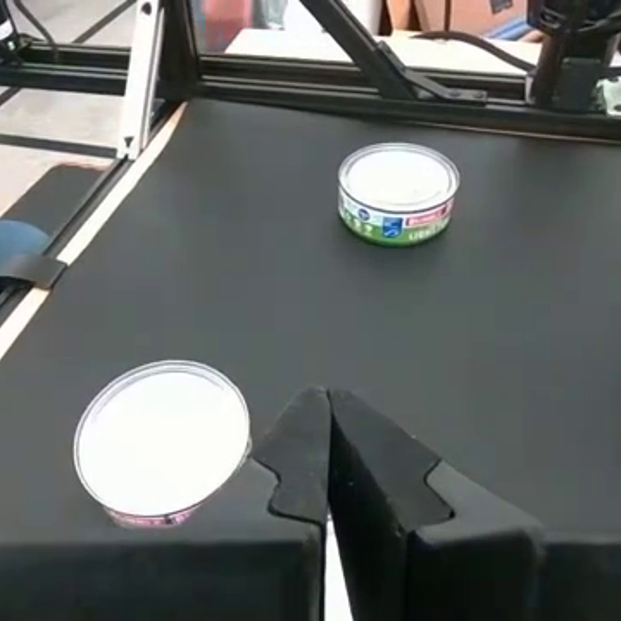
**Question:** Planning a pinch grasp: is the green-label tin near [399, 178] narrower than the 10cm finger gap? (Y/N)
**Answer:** Y

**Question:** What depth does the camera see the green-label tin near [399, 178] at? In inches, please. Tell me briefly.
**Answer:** The green-label tin near [399, 178] is at a depth of 16in.

